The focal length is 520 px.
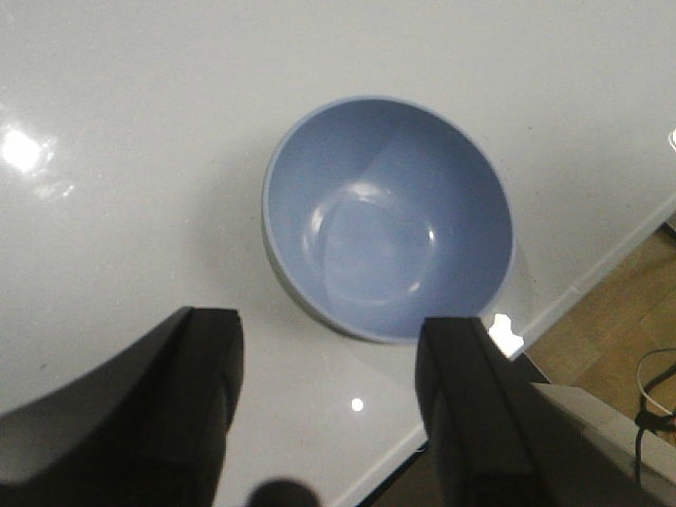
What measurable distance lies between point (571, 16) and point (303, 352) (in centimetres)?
30.6

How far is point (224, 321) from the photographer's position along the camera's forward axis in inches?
4.29

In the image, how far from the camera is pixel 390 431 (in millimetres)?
306

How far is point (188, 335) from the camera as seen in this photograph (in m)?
0.10

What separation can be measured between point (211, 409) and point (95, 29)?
1.036ft

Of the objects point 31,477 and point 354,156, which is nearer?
point 31,477

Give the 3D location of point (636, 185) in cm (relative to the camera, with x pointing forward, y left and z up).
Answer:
(36.3, -20.5, 3.2)

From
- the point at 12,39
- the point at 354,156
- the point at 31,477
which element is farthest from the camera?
the point at 12,39

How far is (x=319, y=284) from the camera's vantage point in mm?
314

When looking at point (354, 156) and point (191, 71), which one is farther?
point (191, 71)

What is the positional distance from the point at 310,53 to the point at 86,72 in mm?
139

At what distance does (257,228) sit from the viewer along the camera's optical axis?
318 millimetres

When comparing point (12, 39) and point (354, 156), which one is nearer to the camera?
point (354, 156)

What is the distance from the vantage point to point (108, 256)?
11.92 inches

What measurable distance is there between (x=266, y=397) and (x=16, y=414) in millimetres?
234

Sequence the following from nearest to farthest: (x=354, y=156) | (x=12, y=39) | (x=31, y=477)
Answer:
(x=31, y=477)
(x=354, y=156)
(x=12, y=39)

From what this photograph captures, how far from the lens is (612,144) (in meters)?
0.37

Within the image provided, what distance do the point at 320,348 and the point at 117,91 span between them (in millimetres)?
200

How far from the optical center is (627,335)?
111.8 cm

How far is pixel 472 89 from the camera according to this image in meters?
0.36

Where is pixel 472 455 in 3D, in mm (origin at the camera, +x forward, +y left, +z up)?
(77, -20, -33)

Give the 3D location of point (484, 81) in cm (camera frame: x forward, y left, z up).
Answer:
(36.1, -10.1, 10.4)
